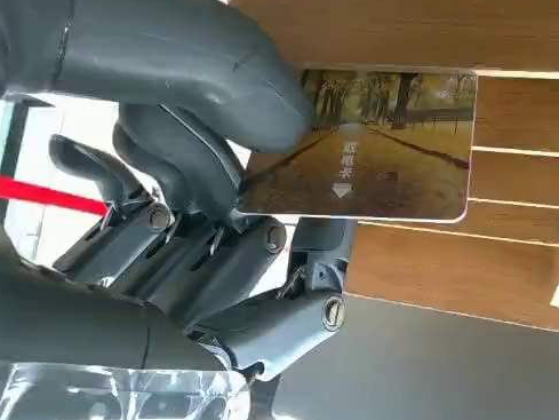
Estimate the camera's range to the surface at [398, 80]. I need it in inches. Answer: 4.5
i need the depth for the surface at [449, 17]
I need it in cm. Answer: 11.2
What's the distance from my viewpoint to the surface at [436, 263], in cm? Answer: 22.4
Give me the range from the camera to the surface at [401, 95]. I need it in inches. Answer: 4.4
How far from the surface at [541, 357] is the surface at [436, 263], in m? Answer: 0.136
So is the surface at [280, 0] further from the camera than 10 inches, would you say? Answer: no
